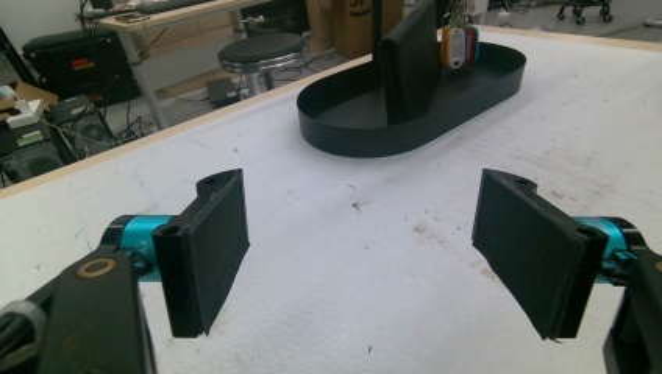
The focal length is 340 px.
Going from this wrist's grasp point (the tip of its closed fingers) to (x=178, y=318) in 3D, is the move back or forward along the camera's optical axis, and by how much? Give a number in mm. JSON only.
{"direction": "back", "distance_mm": 40}

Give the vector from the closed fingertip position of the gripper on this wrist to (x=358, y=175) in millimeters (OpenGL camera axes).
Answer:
(14, 18, -177)

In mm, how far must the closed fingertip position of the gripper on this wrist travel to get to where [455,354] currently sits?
103

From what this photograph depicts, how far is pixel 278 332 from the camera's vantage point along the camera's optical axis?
0.183 m

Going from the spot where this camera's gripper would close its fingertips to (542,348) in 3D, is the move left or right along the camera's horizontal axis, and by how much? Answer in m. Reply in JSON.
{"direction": "right", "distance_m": 0.092}

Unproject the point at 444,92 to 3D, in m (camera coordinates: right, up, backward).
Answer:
(0.136, 0.114, -0.408)

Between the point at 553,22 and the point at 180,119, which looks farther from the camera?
the point at 553,22

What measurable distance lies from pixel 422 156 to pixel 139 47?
73.70 inches

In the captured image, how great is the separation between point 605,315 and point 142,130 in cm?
209.3

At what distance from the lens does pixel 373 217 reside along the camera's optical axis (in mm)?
247

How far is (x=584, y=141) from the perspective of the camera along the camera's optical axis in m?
0.296

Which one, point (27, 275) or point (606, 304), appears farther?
point (27, 275)

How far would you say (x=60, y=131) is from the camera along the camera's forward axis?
1.310m

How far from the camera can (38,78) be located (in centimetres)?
215.2

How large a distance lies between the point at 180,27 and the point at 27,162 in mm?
1044

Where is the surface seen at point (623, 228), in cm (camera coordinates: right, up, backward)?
(6.7, -0.9, -7.7)

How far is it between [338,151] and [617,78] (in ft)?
1.140

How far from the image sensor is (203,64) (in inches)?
71.94

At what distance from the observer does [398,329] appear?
177 millimetres

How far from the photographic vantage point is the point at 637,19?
2.645m

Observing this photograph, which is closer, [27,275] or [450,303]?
[450,303]

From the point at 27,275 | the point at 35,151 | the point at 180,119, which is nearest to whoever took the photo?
the point at 27,275

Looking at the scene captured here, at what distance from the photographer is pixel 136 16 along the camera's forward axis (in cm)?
124.2

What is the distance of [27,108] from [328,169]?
1565mm

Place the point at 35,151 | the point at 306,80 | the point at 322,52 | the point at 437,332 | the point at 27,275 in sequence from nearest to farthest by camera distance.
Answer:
the point at 437,332 → the point at 27,275 → the point at 306,80 → the point at 35,151 → the point at 322,52

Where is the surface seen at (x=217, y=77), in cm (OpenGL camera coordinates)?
(-76.8, 74.7, -229.0)

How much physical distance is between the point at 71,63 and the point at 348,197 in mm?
2556
